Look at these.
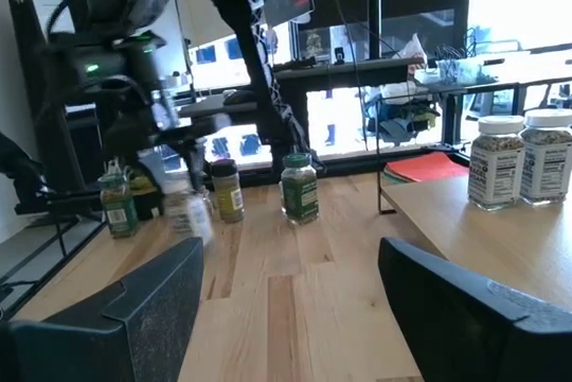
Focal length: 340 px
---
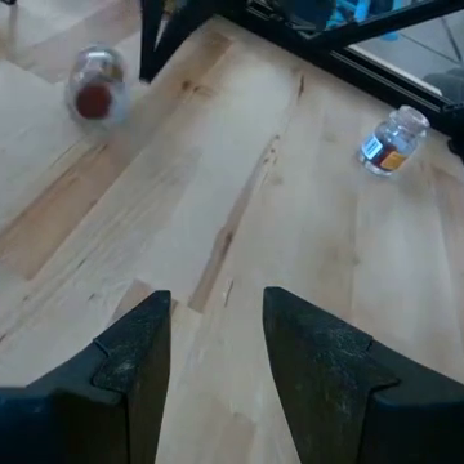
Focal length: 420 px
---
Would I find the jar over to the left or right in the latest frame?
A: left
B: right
B
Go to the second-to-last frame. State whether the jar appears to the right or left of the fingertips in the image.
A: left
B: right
B
